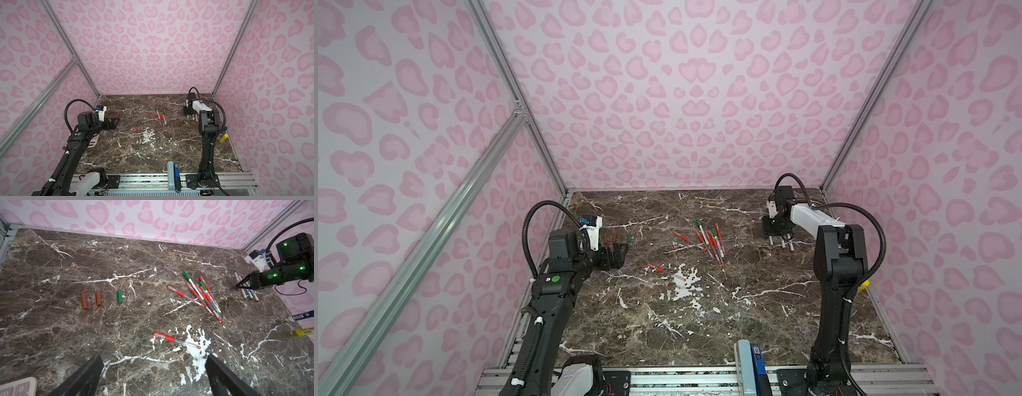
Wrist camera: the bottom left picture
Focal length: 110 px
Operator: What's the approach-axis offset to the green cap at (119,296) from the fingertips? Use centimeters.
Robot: Approx. 23.4 centimeters
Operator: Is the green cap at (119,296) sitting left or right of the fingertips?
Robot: Left
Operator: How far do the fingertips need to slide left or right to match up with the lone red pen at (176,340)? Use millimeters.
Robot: 72 millimeters right
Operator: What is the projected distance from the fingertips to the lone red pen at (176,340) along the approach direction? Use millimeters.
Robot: Approx. 171 millimeters
